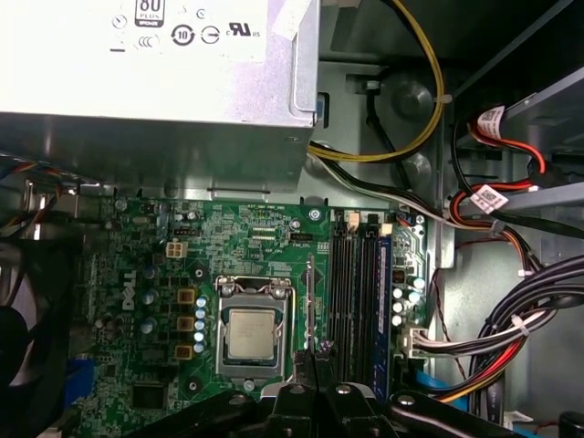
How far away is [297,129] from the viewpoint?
4.29 inches

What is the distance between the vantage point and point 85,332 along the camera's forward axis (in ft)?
0.77

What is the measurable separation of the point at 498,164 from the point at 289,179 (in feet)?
0.53

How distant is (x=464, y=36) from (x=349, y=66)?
0.258 feet

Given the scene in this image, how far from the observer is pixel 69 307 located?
192mm

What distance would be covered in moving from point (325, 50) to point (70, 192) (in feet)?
0.65

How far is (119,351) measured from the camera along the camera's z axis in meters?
0.24

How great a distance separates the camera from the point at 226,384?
0.783 ft

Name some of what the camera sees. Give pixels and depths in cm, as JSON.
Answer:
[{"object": "power supply box", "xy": [156, 82], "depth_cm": 10.7}, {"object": "processor socket", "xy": [251, 332], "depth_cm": 23.7}, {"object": "long black ram sockets", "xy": [355, 293], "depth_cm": 24.1}, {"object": "green motherboard", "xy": [147, 274], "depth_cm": 24.3}]

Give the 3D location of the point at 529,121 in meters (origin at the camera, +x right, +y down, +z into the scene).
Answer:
(0.128, -0.055, 0.192)

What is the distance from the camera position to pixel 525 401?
260mm

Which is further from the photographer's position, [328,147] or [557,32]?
[328,147]

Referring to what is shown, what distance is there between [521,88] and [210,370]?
0.812 feet

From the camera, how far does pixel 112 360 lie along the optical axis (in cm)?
23.9

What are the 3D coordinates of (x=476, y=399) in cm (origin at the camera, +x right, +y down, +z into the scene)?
(10.3, 9.8, 19.9)

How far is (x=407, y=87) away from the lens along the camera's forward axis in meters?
0.27

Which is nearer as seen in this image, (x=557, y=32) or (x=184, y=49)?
(x=184, y=49)
